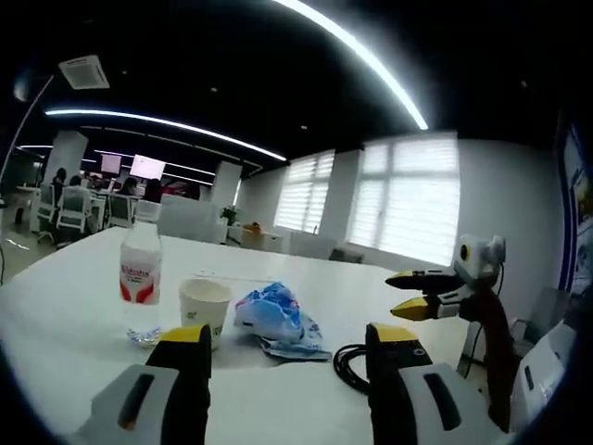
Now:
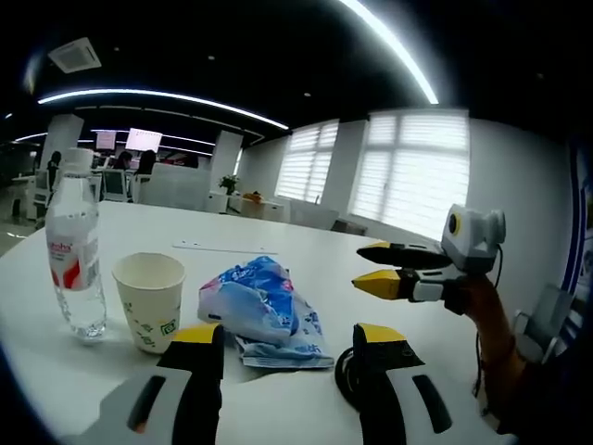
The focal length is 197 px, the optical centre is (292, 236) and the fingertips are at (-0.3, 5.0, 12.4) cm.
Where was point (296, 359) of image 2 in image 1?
[305, 352]
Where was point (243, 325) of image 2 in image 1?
[268, 329]
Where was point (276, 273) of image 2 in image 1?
[286, 295]
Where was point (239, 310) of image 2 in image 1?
[266, 318]
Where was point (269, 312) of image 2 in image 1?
[287, 320]
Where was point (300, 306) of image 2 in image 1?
[305, 320]
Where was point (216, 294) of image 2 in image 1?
[248, 307]
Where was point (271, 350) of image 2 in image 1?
[288, 346]
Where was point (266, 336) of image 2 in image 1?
[284, 336]
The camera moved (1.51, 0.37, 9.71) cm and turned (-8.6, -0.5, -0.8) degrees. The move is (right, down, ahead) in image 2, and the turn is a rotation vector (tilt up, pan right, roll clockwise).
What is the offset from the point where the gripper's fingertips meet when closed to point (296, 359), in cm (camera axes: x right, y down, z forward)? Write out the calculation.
In image 1: (305, 352)
Lens distortion: too large to triangulate
Depth by eye ~ 17.3 cm
Right of the camera ~ 0.5 cm
Down from the camera ~ 12.5 cm
From the fingertips = (right, down, depth) - fingertips = (0.5, 12.5, 17.3) - (-0.3, 5.0, 12.4) = (0.8, 7.5, 4.9) cm
Would closing now pinch that exact spot? no
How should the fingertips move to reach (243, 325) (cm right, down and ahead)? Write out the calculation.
In image 1: (268, 329)
Lens distortion: small
Without the rotation = (268, 329) rotated by (8.6, 0.5, 0.8) degrees = (270, 295)
Disparity in y = 295 - 325 = -30 px
Pixels from centre = 295 - 236 = 59 px
Depth = (focal length * move down - pixels from centre * move ahead) / disparity = (197 * 0.37 - 59 * 9.71) / (-30) = (72.89 - 572.89) / (-30) = -500 / (-30) = 16.7 cm
Right of the camera ~ -4.6 cm
Down from the camera ~ 8.4 cm
From the fingertips = (right, down, depth) - fingertips = (-4.6, 8.4, 16.7) - (-0.3, 5.0, 12.4) = (-4.3, 3.4, 4.3) cm
Would closing now pinch that exact spot? no
